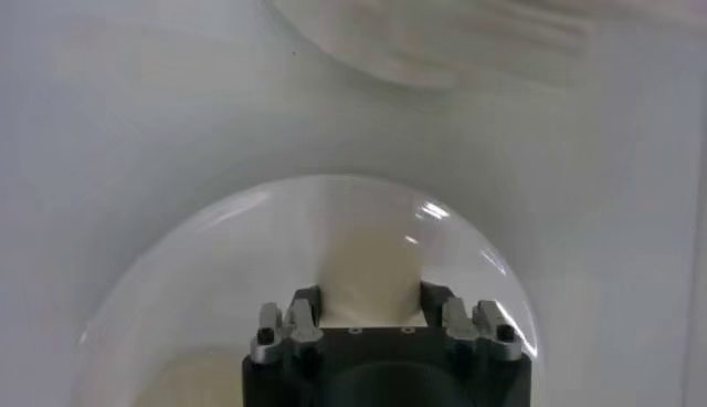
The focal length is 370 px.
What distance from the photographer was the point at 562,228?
30.6 centimetres

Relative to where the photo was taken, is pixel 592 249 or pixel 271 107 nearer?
pixel 271 107

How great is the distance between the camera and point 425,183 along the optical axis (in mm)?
275

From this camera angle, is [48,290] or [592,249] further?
[592,249]

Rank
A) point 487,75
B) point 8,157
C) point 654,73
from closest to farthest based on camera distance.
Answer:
point 8,157 < point 487,75 < point 654,73

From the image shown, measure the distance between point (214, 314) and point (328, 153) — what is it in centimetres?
13.1

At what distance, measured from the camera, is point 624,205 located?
32.0 cm

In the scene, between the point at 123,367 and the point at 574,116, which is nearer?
the point at 123,367

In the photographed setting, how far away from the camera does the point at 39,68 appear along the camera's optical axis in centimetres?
21.6

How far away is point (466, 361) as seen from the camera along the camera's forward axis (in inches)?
5.84

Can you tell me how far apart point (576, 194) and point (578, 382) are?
0.162 meters

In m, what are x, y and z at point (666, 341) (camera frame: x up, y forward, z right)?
(-0.123, 0.336, 0.285)

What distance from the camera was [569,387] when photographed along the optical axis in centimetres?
31.0

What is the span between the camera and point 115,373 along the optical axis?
222 mm

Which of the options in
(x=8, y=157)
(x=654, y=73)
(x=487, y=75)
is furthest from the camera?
(x=654, y=73)

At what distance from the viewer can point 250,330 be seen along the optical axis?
0.242 metres

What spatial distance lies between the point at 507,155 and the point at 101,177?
0.942 feet

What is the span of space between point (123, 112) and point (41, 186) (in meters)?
0.064

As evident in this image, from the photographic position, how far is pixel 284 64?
0.248 m

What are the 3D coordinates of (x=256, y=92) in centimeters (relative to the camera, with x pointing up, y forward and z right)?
(7.7, 24.4, -6.7)

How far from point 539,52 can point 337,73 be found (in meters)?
0.169

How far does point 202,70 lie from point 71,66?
7.4 centimetres

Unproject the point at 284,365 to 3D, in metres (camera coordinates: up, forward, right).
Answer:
(-0.062, 0.143, -0.029)
